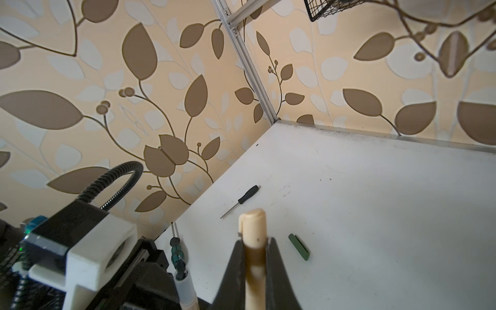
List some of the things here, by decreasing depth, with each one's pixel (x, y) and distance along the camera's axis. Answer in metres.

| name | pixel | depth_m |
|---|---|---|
| green screwdriver | [177, 254] | 0.485 |
| green rectangular block | [305, 253] | 0.346 |

